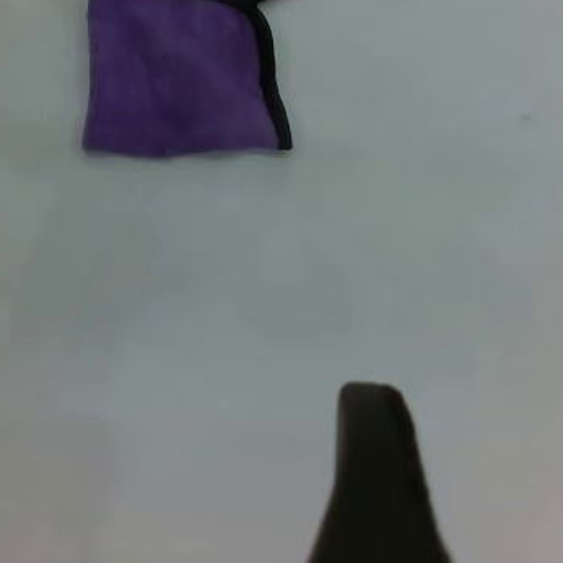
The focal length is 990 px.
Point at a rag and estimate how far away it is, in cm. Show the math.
Location: (179, 67)
Edge pixels: (90, 61), (274, 61)
Apparent size = 274 − 90 = 184 px
Physical size ≈ 10.7 cm
Depth = focal length × physical size ÷ apparent size = 990 × 10.7 ÷ 184 = 57.6 cm
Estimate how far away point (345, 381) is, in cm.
48.4
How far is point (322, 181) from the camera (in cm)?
54.3
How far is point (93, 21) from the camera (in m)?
0.587
